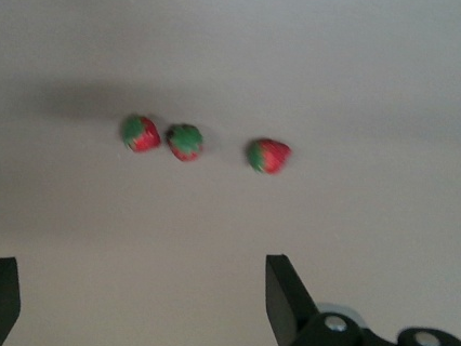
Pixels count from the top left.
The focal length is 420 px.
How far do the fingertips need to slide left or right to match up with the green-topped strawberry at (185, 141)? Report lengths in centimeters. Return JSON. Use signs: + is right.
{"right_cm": 2.6}

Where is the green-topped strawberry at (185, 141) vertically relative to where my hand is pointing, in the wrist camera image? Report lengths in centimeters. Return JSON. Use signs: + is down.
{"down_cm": -0.8}

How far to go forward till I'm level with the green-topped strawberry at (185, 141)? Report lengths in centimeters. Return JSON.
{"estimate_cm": 21.2}

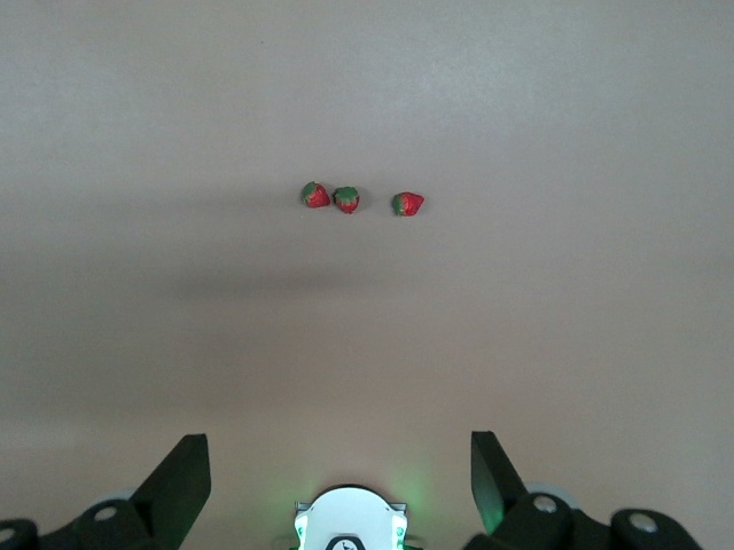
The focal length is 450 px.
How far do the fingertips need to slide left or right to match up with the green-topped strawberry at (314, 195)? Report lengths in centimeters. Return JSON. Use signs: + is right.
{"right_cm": -5.5}

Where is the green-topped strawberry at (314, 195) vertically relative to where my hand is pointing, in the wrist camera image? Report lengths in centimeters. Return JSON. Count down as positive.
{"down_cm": -11.6}

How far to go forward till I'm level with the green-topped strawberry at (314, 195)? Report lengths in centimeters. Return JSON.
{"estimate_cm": 41.8}

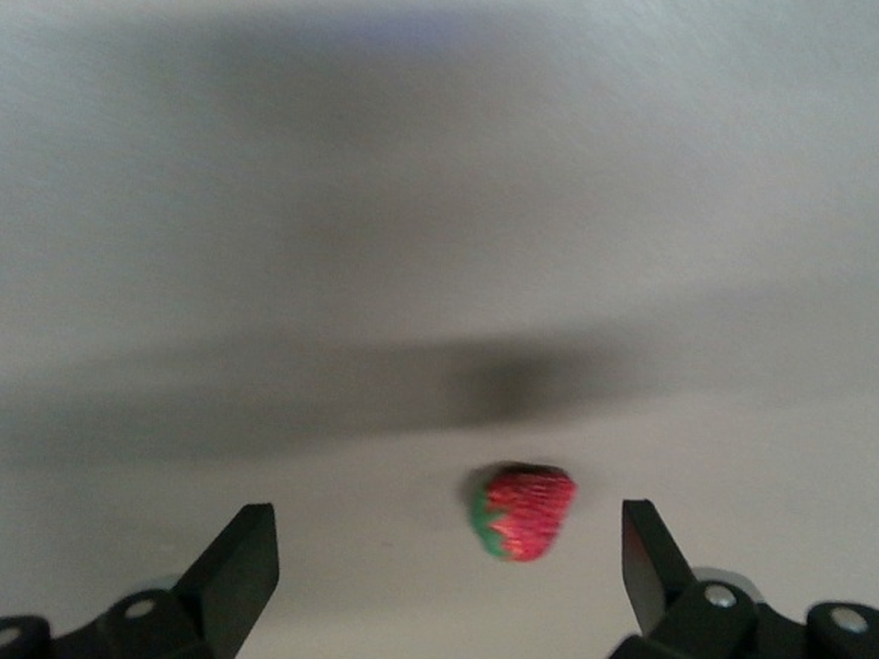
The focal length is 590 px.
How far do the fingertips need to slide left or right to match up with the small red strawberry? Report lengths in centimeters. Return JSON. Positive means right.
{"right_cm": 2.2}

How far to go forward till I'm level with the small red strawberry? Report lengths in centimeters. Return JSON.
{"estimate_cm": 3.8}

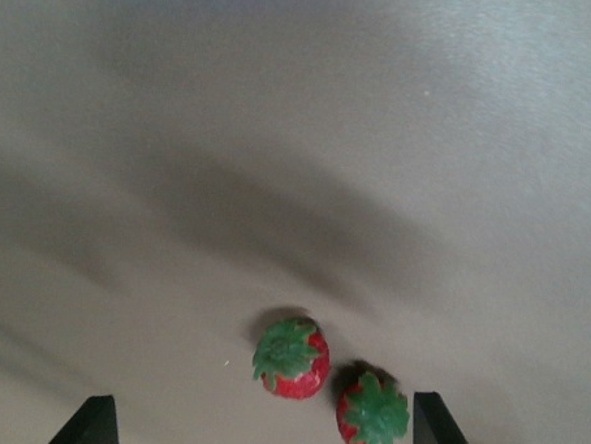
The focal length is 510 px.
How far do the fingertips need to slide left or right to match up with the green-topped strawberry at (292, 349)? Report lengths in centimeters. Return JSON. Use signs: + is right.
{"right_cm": 0.8}

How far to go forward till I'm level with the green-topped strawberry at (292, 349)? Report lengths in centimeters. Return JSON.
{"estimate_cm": 4.1}

